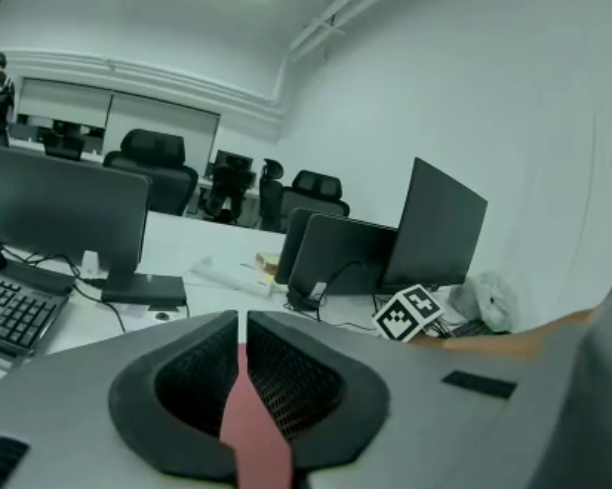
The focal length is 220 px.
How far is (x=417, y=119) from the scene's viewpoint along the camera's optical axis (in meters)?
1.43

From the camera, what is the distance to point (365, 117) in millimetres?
1857

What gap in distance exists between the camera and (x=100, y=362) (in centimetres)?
5.0

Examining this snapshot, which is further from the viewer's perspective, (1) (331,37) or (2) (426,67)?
(1) (331,37)

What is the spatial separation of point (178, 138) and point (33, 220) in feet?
2.80

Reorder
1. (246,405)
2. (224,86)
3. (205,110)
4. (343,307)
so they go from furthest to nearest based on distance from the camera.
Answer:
(205,110)
(224,86)
(343,307)
(246,405)

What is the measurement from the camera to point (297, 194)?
1615 mm

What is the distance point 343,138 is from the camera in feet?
6.91

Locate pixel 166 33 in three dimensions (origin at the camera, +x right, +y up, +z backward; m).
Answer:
(-1.654, 2.746, -1.707)

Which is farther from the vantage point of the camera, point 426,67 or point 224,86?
point 224,86

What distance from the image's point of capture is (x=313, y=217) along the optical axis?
23.02 inches

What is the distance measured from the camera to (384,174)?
1690 millimetres

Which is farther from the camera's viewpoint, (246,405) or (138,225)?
(138,225)

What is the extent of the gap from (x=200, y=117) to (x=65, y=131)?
1979 millimetres

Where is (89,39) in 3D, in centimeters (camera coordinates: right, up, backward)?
(-265.4, 263.4, -121.2)

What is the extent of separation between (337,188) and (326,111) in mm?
1359

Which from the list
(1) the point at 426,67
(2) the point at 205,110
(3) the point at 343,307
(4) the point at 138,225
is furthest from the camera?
(2) the point at 205,110

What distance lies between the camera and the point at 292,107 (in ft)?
9.97

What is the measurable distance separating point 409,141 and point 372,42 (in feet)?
4.05

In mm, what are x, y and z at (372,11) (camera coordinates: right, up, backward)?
(899, 2346, -1641)

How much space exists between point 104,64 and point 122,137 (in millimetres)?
1124

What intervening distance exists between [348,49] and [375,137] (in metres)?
1.28

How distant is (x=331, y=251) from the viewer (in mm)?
653
